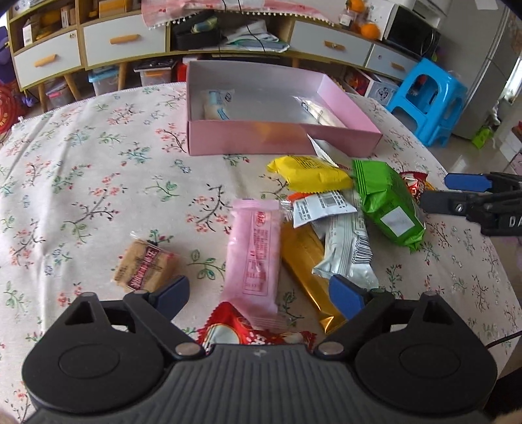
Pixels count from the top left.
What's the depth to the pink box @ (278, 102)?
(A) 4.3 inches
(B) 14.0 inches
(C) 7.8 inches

(B)

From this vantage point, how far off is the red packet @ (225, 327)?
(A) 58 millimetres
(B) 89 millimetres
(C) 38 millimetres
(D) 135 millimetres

(D)

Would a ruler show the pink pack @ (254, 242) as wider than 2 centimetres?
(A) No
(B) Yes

(B)

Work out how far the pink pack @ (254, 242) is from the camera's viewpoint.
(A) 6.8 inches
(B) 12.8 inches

(A)

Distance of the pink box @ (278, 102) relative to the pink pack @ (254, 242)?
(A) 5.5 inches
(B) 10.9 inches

(B)

